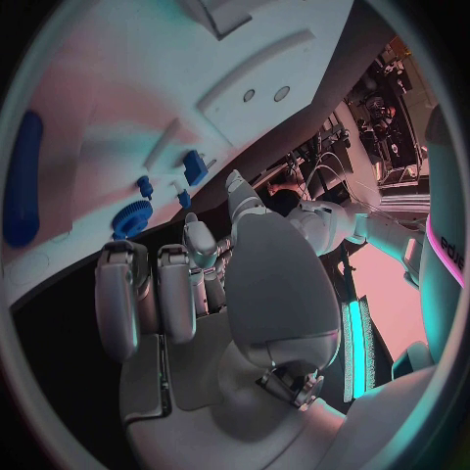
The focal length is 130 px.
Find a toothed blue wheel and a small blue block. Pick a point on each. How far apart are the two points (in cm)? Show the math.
Toothed blue wheel: at (132, 219), depth ≈ 14.6 cm
Small blue block: at (196, 168), depth ≈ 12.2 cm
Difference across the image ≈ 10.3 cm
Depth difference = 14.6 - 12.2 = 2.4 cm
Straight-line distance = √(difference across the image² + depth difference²) = √(10.3² + 2.4²) = 10.6 cm
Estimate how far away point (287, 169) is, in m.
1.435
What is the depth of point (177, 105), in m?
0.073
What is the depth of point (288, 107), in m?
0.146
